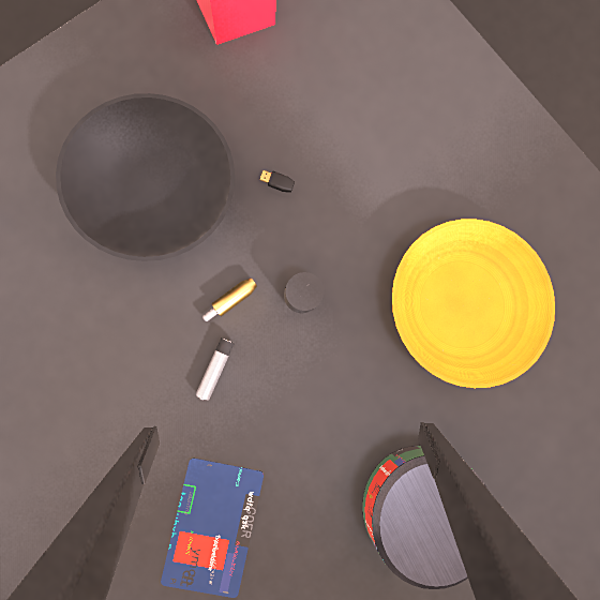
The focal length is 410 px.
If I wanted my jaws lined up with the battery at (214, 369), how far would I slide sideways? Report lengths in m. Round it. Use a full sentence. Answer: Compared with the fingertips, the battery at (214, 369) sits off to the side by 0.05 metres left.
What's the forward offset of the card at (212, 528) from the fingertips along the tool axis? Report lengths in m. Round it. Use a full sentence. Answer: Only counting the approach direction, the card at (212, 528) is forward of the fingertip plane by 0.09 metres.
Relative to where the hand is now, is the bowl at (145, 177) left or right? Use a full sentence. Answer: The side of the gripper that the bowl at (145, 177) is on is the left.
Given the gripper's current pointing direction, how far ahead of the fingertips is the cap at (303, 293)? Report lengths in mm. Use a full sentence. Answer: Projected onto the approach axis, the distance from the fingertips to the cap at (303, 293) comes to 157 millimetres.
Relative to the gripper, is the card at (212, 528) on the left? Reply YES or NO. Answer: YES
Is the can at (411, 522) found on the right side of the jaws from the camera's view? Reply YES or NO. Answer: YES
